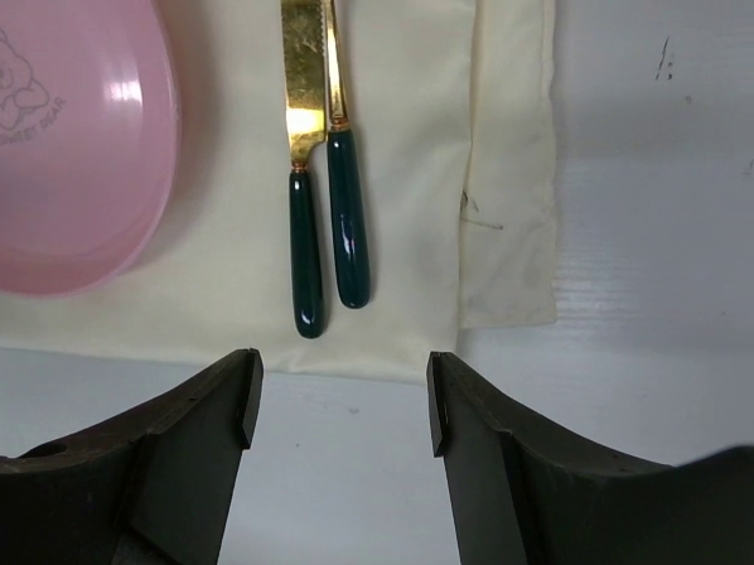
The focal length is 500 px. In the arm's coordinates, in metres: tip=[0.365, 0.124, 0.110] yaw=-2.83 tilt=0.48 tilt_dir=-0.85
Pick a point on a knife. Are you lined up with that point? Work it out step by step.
Knife: pixel (307, 189)
Going straight down, the gripper lands at: (390, 258)
Error right in the image ≈ -0.037 m
Error up in the image ≈ 0.031 m
Image right, in the arm's axes = (cos(yaw), sin(yaw)) = (cos(-2.83), sin(-2.83)) = (-0.952, -0.307)
Image up, in the arm's axes = (-sin(yaw), cos(yaw)) = (0.307, -0.952)
Move = error right * image right + error up * image up = -0.037 * (-0.952, -0.307) + 0.031 * (0.307, -0.952) = (0.045, -0.018) m
New position = tip + move = (0.365, 0.124) + (0.045, -0.018) = (0.410, 0.106) m
Length of the move = sqrt(0.045^2 + (-0.018)^2) = 0.048 m
Lined up (within 0.02 m)? 0.048 >= 0.02, so no
